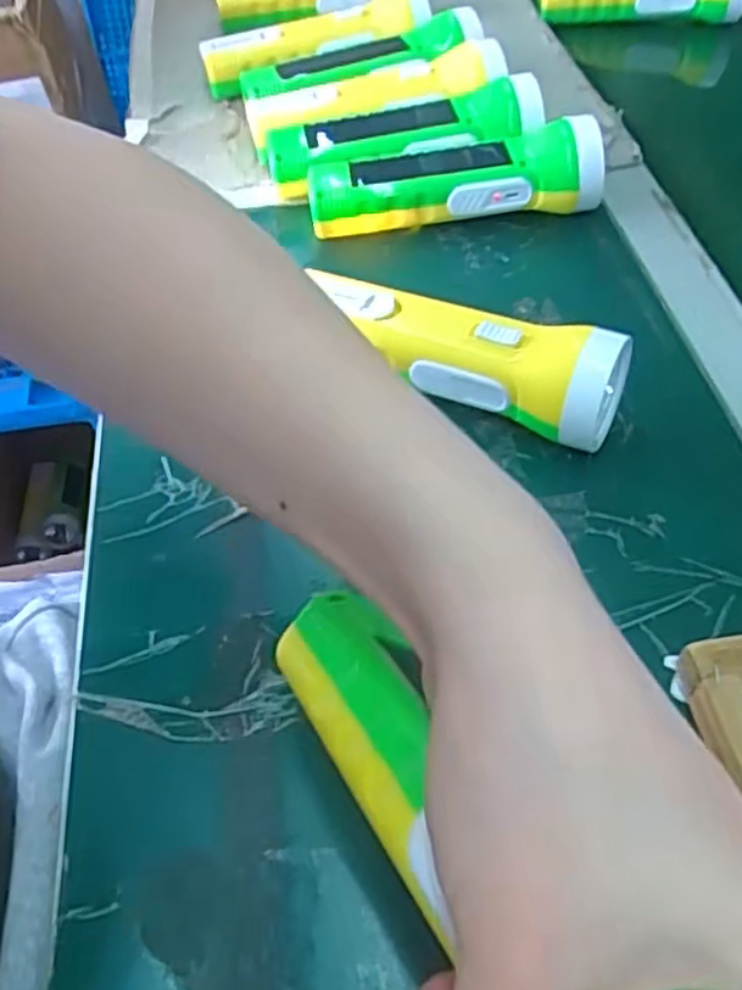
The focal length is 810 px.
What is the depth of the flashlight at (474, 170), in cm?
47.7
